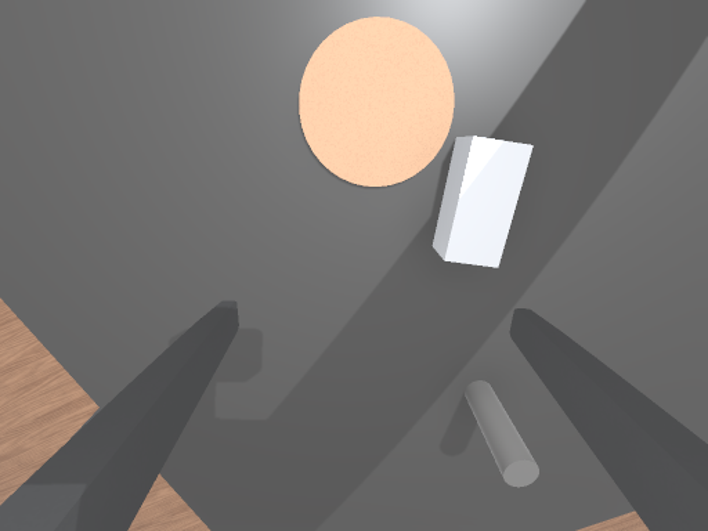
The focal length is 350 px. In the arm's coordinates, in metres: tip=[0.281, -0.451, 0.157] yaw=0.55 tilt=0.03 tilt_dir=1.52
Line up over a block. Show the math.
Block: at (480, 199)
Where the gripper would land: (361, 230)
Gap right in the picture ≈ 0.072 m
Gap up in the picture ≈ 0.031 m
Picture right, in the arm's axes = (cos(yaw), sin(yaw)) = (cos(0.55), sin(0.55)) = (0.853, 0.523)
Picture up, in the arm's axes = (-sin(yaw), cos(yaw)) = (-0.523, 0.853)
Move = gap right · picture right + gap up · picture up = 0.072 · (0.853, 0.523) + 0.031 · (-0.523, 0.853) = (0.045, 0.064) m
Target = tip + move = (0.281, -0.451) + (0.045, 0.064) = (0.326, -0.387) m
Distance to move = √(0.045² + 0.064²) = 0.078 m
Already lined up (within 0.02 m)? 0.078 ≥ 0.02, so no
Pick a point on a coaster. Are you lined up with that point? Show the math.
Coaster: at (376, 101)
Where the gripper would land: (361, 230)
Gap right in the picture ≈ 0.006 m
Gap up in the picture ≈ 0.088 m
Picture right, in the arm's axes = (cos(yaw), sin(yaw)) = (cos(0.55), sin(0.55)) = (0.853, 0.523)
Picture up, in the arm's axes = (-sin(yaw), cos(yaw)) = (-0.523, 0.853)
Move = gap right · picture right + gap up · picture up = 0.006 · (0.853, 0.523) + 0.088 · (-0.523, 0.853) = (-0.041, 0.078) m
Target = tip + move = (0.281, -0.451) + (-0.041, 0.078) = (0.240, -0.373) m
Distance to move = √((-0.041)² + 0.078²) = 0.088 m
Lined up (within 0.02 m)? 0.088 ≥ 0.02, so no
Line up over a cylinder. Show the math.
Cylinder: at (501, 436)
Where the gripper would land: (361, 230)
Gap right in the picture ≈ 0.102 m
Gap up in the picture ≈ -0.133 m
Picture right, in the arm's axes = (cos(yaw), sin(yaw)) = (cos(0.55), sin(0.55)) = (0.853, 0.523)
Picture up, in the arm's axes = (-sin(yaw), cos(yaw)) = (-0.523, 0.853)
Move = gap right · picture right + gap up · picture up = 0.102 · (0.853, 0.523) + (-0.133) · (-0.523, 0.853) = (0.157, -0.060) m
Target = tip + move = (0.281, -0.451) + (0.157, -0.060) = (0.438, -0.511) m
Distance to move = √(0.157² + (-0.060)²) = 0.168 m
Already lined up (within 0.02 m)? 0.168 ≥ 0.02, so no
